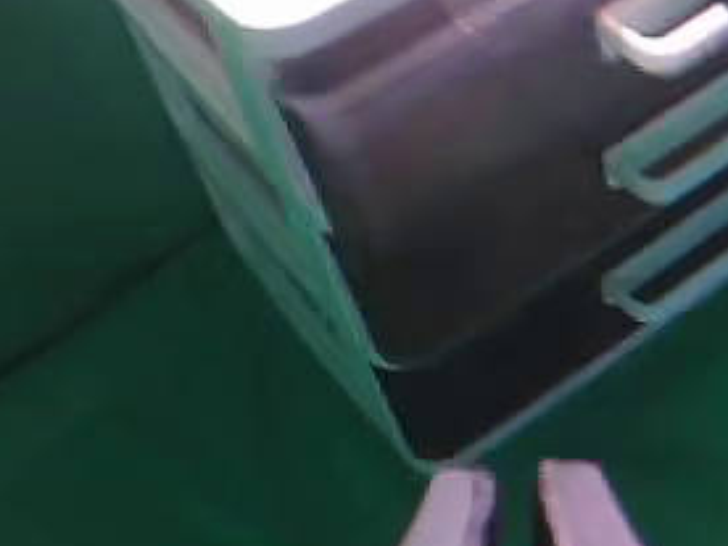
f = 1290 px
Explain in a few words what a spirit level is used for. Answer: Checking whether a surface is level
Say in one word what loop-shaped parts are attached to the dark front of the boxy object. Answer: Handles
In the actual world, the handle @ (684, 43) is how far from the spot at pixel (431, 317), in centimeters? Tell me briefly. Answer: Roughly 17.1 centimeters in a straight line.
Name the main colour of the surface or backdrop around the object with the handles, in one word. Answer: Green
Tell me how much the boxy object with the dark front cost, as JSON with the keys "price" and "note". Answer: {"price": null, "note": "The price can't be told from the photo."}
